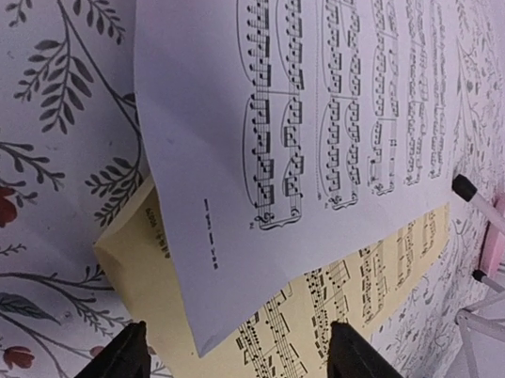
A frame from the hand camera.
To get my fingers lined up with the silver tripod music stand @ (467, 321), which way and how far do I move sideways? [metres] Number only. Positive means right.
+0.293
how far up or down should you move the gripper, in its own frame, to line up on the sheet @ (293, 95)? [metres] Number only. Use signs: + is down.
-0.062
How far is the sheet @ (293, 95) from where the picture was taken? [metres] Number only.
0.135
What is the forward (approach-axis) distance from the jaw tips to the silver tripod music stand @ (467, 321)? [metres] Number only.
0.140
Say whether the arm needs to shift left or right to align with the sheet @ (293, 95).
right
